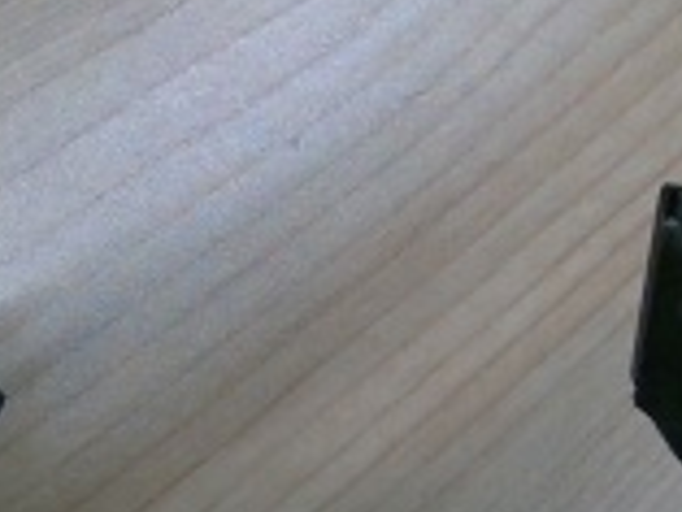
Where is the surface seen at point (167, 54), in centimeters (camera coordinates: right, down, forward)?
(-2.5, -2.9, 13.4)

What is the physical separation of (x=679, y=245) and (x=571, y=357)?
0.05m

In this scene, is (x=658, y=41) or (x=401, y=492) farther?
(x=658, y=41)

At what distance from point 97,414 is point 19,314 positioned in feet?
0.06

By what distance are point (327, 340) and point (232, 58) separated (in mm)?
43

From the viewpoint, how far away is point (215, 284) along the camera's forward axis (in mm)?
129

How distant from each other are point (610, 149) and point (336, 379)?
0.06 meters

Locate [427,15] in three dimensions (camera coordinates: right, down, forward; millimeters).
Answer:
(13, -37, 147)

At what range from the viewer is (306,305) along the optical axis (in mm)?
132

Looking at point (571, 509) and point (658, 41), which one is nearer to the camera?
point (571, 509)

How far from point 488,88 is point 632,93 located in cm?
2.4

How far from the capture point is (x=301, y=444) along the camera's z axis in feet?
0.42

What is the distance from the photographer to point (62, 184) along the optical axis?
0.414ft

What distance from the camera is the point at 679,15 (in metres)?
0.16

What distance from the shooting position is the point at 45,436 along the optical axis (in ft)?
0.39

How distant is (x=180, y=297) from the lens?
0.13m

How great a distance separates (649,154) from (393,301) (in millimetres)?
49

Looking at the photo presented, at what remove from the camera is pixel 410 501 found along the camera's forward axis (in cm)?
13.0

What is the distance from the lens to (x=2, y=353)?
0.12 metres

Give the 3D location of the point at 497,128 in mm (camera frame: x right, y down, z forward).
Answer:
(23, -19, 146)

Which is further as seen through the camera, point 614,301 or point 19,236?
point 614,301
